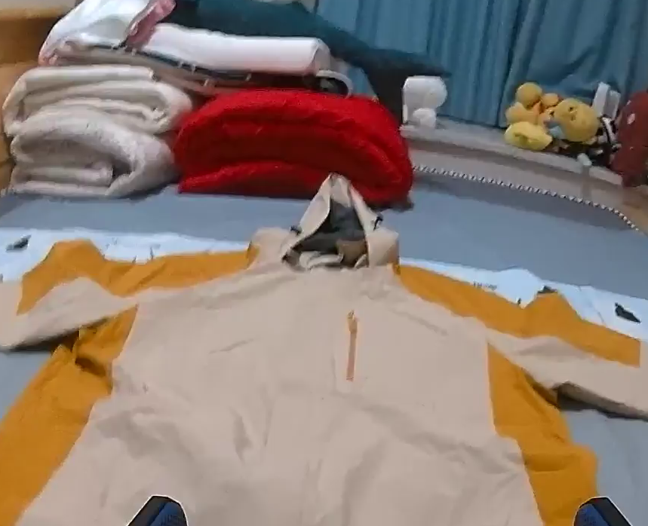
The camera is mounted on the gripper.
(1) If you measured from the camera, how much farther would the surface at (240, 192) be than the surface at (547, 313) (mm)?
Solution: 472
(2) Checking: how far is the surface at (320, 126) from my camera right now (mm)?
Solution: 1018
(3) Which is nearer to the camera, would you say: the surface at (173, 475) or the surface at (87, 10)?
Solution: surface at (173, 475)
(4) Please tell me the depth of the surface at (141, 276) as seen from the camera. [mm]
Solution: 702
